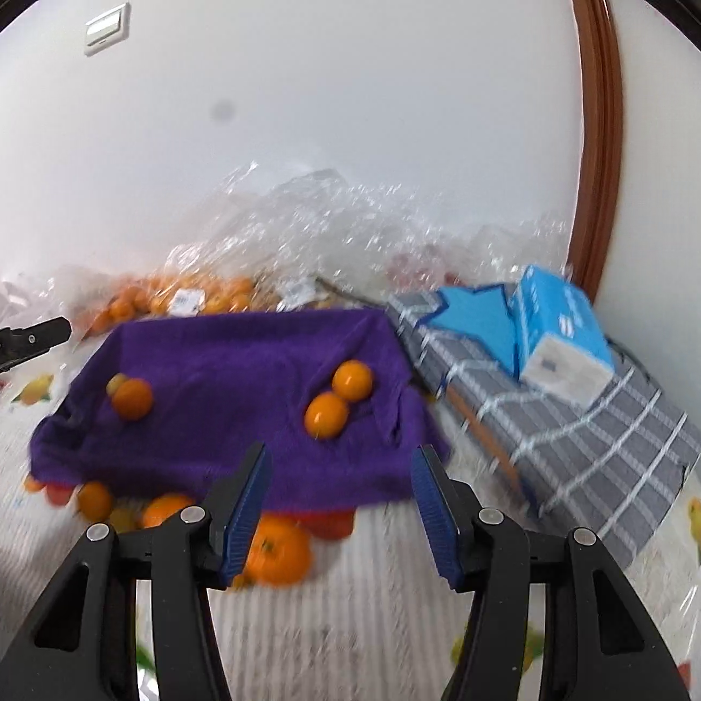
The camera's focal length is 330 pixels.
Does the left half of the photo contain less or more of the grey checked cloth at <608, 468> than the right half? Less
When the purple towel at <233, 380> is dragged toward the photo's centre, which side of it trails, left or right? Left
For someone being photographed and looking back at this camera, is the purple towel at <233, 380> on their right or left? Right
